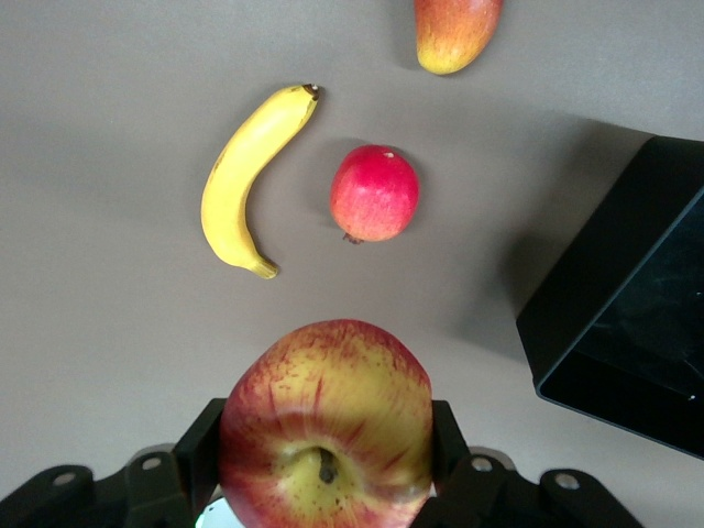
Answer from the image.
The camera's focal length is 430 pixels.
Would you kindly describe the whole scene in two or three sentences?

Several pieces of fruit are in view over a plain grey surface: a banana, a small red fruit that looks like a pomegranate, and a mango partly cut off at the top edge. A large red and yellow apple sits between the black gripper fingers at the bottom. A black box-like container is at the right.

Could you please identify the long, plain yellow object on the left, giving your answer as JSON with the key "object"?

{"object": "banana"}

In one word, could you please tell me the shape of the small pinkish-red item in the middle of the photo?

Round

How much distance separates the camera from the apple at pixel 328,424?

12.2 centimetres

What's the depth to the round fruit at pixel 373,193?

33.4 centimetres

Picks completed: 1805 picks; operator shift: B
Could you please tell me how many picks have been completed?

1805 picks

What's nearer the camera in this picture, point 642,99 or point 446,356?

Point 642,99

